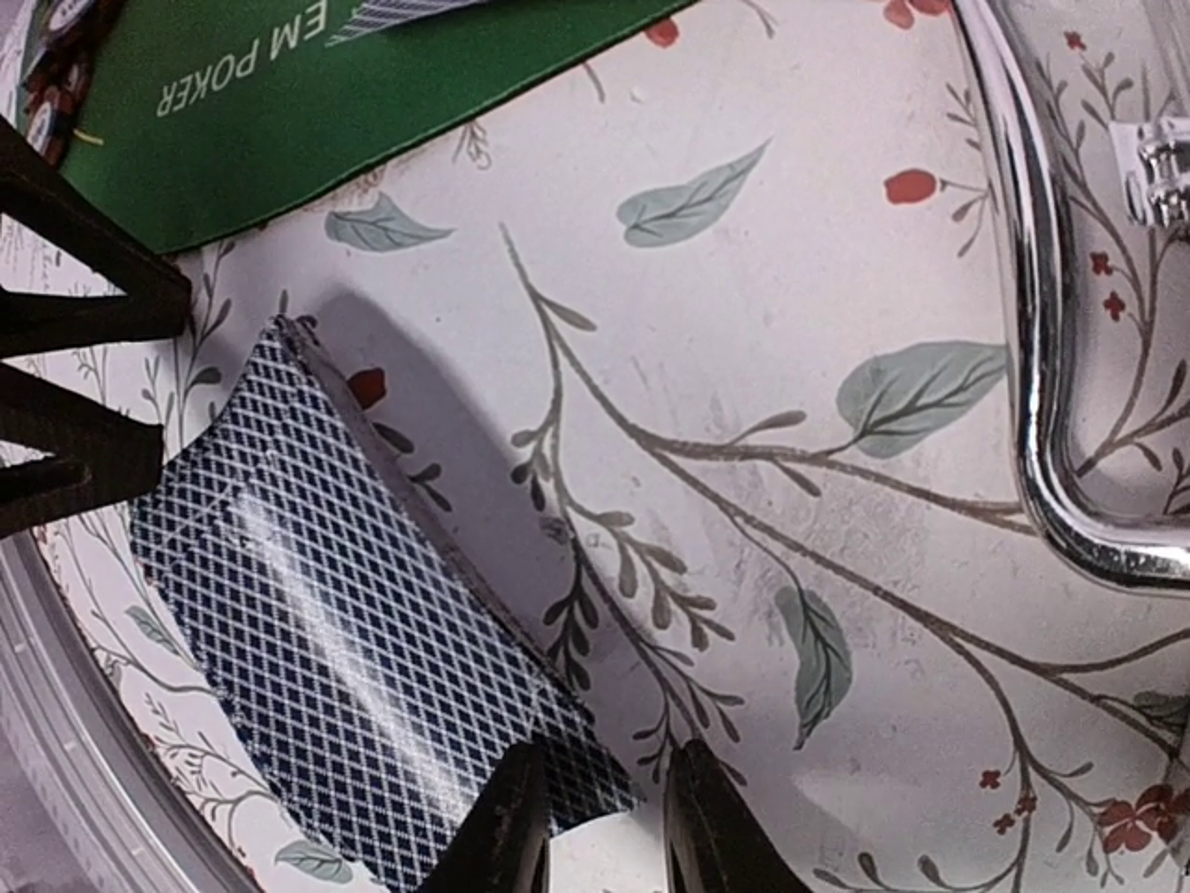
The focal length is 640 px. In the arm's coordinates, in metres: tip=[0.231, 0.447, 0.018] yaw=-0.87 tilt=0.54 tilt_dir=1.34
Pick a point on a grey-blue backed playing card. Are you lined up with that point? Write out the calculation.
Grey-blue backed playing card: pixel (374, 679)
Spot straight below the gripper: (621, 748)
Offset right in the image ≈ -0.039 m
Offset up in the image ≈ 0.013 m
Image right, in the arm's axes = (cos(yaw), sin(yaw)) = (cos(-0.87), sin(-0.87)) = (0.645, -0.764)
Image up, in the arm's axes = (-sin(yaw), cos(yaw)) = (0.764, 0.645)
Move = offset right · image right + offset up · image up = -0.039 · (0.645, -0.764) + 0.013 · (0.764, 0.645) = (-0.015, 0.038) m
Target = tip + move = (0.231, 0.447) + (-0.015, 0.038) = (0.216, 0.485) m
Length of the move = √((-0.015)² + 0.038²) = 0.041 m
Lined up (within 0.02 m)? 0.041 ≥ 0.02, so no
